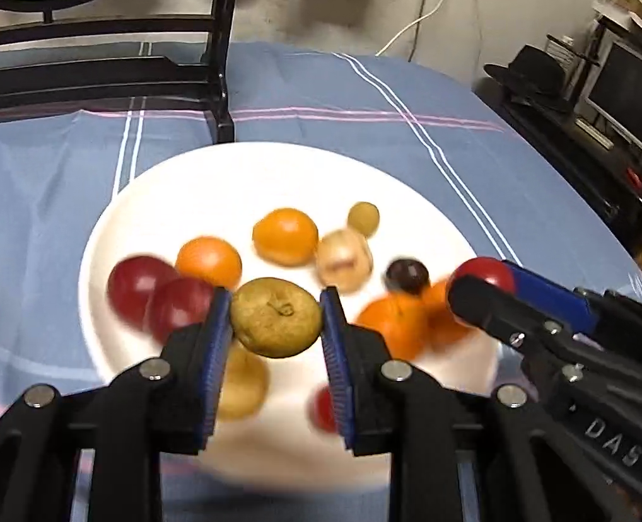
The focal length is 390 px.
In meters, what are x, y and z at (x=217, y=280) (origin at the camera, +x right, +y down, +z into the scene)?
(-0.054, 0.011, 0.200)

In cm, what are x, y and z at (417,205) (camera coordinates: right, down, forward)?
(7.6, -4.2, 29.8)

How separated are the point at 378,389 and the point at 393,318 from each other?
0.124 meters

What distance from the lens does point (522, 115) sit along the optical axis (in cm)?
106.1

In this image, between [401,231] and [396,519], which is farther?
[401,231]

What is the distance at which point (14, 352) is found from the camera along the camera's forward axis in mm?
161

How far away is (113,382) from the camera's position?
0.239 feet

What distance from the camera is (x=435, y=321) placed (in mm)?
220

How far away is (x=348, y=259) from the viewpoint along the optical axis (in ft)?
0.754

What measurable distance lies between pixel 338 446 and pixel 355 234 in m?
0.126

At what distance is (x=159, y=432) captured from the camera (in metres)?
0.067

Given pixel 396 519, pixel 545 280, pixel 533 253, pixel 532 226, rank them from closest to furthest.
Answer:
pixel 396 519
pixel 545 280
pixel 533 253
pixel 532 226

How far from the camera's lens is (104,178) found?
270 millimetres

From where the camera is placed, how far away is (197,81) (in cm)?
33.7

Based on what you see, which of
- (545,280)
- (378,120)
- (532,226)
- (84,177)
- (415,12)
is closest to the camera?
(545,280)

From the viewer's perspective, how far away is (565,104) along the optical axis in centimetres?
101.3

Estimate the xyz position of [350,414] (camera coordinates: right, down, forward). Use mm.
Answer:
(7, 33, 78)

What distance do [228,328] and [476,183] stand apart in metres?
0.338

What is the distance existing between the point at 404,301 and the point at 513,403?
139mm

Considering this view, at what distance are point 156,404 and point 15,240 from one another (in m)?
0.220

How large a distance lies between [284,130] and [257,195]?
0.113 metres

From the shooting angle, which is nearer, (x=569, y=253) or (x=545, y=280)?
(x=545, y=280)

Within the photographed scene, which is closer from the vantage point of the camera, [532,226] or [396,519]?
[396,519]
